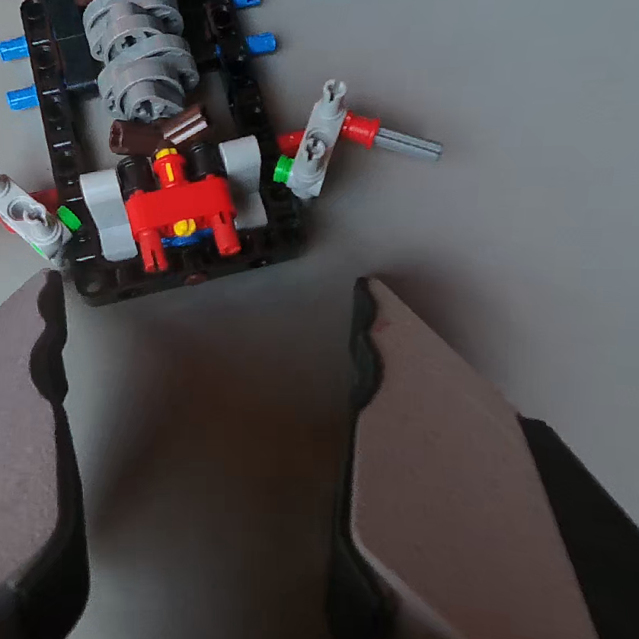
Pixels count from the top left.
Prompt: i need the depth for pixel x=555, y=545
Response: ~78 mm

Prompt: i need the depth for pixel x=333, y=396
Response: ~151 mm

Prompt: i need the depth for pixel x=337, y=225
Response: ~162 mm

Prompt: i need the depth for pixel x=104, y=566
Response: ~132 mm

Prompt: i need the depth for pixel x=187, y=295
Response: ~151 mm

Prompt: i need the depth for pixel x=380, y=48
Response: ~177 mm

